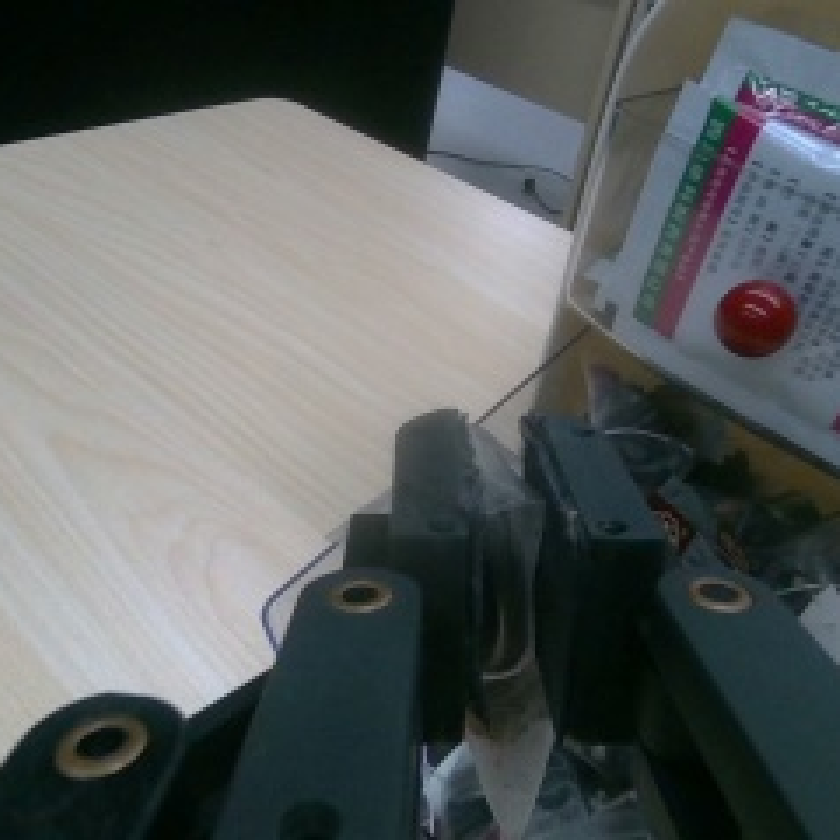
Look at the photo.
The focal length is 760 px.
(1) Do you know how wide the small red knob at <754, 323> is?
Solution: I'd say 1.6 cm.
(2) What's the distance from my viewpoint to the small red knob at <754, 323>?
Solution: It's about 16.9 cm away.
